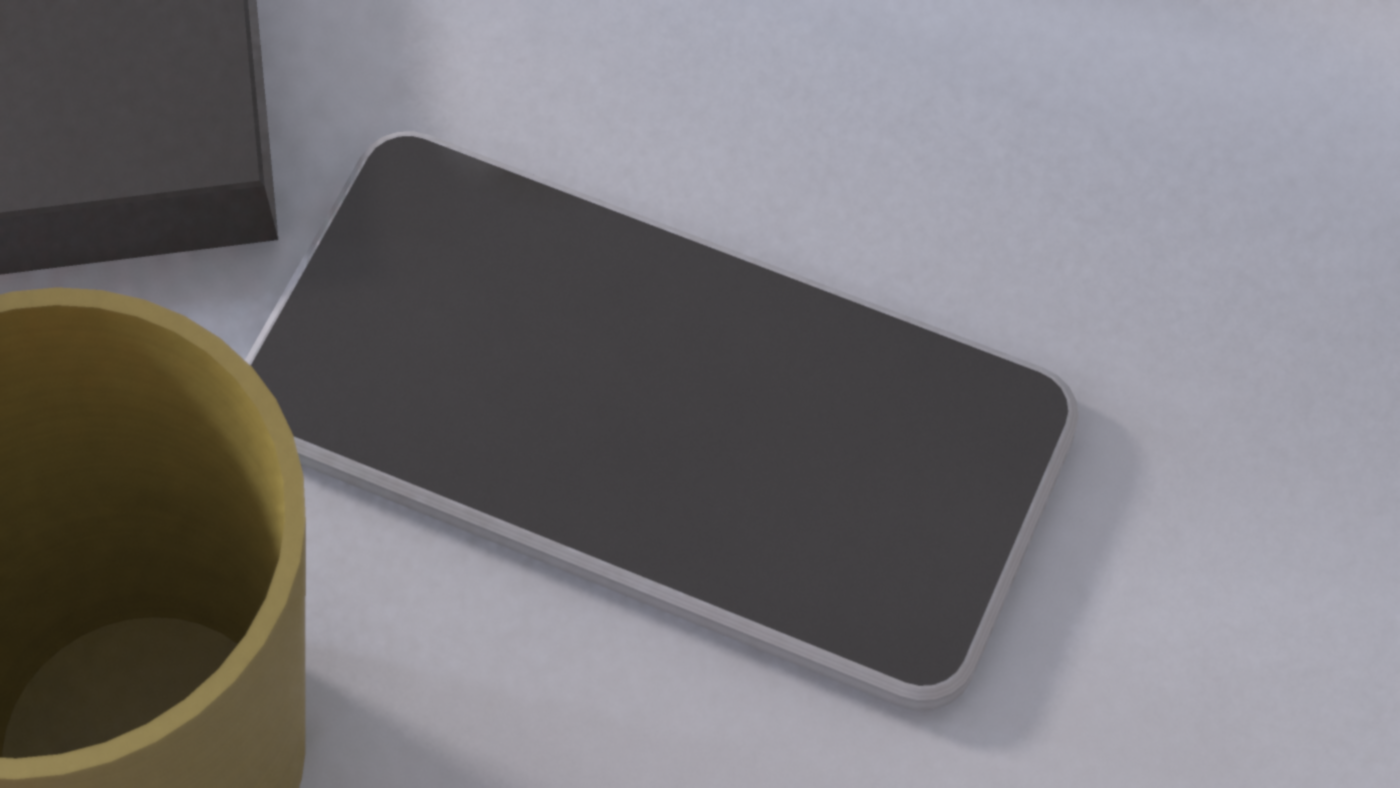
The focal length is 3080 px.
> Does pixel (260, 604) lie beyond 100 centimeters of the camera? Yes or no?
no
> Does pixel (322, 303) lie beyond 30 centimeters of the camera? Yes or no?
yes
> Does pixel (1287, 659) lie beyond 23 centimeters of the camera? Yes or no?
yes
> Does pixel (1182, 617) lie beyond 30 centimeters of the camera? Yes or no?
yes
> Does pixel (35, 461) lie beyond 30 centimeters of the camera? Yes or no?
yes
